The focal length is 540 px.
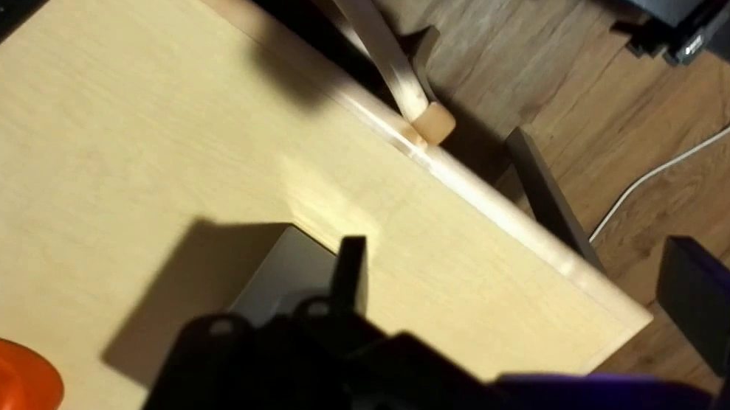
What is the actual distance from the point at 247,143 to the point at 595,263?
454 mm

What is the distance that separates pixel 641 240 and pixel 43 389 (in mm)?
1483

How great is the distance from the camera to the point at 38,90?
61.4cm

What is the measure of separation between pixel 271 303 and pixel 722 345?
16.41 inches

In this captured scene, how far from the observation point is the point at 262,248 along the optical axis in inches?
25.94

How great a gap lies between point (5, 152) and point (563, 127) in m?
1.235

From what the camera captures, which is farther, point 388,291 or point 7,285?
point 7,285

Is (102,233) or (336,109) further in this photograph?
(102,233)

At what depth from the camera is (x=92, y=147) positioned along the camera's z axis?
0.634 meters

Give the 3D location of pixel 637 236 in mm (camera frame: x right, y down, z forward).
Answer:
(809, 94, 1549)

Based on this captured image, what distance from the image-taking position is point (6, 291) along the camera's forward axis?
2.392 ft

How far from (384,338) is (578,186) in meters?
1.534

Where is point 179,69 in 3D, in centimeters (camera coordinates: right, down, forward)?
(-19.3, -14.2, 58.5)

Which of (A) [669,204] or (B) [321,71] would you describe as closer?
(B) [321,71]

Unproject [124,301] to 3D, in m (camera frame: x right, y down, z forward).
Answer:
(-0.302, 0.122, 0.715)

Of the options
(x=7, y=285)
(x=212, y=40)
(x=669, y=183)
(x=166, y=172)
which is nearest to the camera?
(x=212, y=40)

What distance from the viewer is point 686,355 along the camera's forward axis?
1.749 m

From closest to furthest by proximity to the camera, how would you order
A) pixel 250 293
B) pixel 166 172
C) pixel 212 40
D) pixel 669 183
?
pixel 250 293, pixel 212 40, pixel 166 172, pixel 669 183

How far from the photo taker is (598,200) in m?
1.517

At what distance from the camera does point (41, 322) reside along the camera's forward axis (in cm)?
74.4

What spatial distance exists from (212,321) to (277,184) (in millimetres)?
520

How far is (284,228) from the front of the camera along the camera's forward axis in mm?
644

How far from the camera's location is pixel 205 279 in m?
0.687
